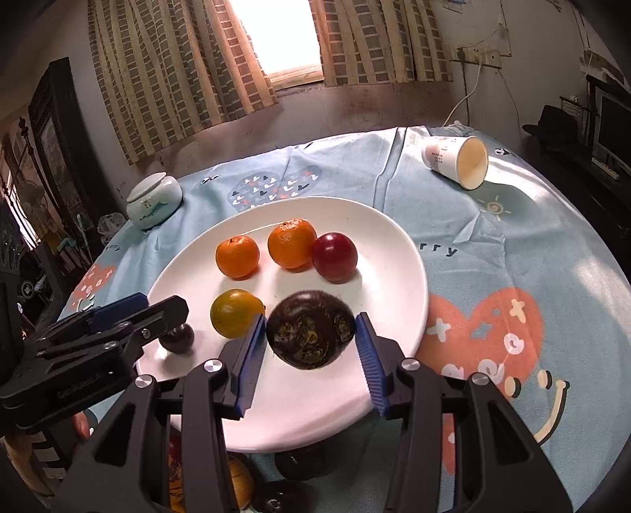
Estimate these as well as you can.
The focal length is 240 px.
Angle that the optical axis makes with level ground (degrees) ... 42
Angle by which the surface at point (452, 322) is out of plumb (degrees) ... 90
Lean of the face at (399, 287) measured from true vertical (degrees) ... 46
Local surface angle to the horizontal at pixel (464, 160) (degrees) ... 83
